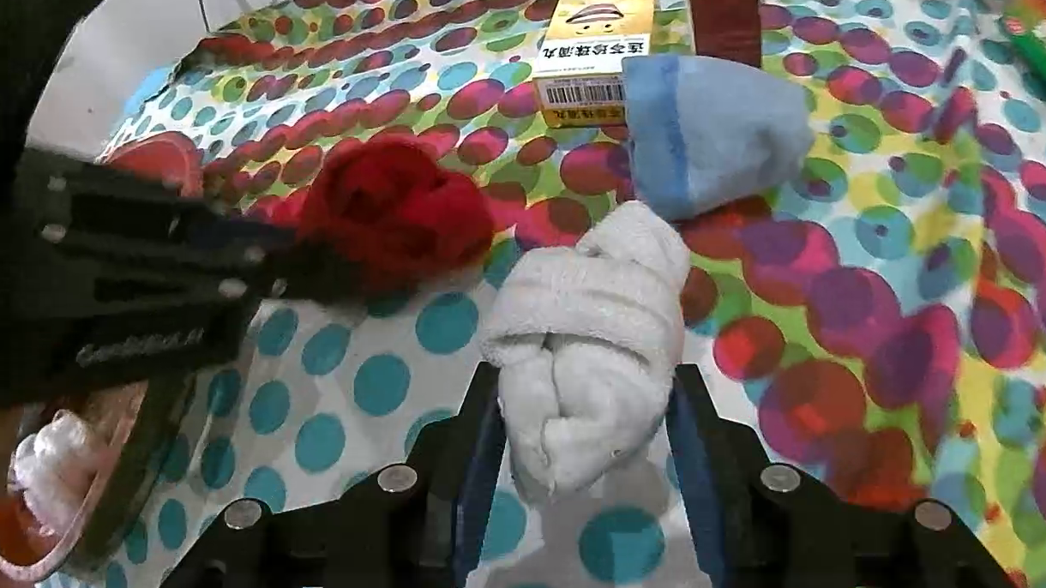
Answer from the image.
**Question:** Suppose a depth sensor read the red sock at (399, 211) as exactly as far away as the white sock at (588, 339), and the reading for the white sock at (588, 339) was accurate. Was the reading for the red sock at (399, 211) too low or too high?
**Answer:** too low

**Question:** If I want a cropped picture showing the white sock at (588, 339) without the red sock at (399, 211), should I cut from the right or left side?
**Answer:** left

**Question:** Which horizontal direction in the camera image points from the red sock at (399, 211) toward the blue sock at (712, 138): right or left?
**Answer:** right

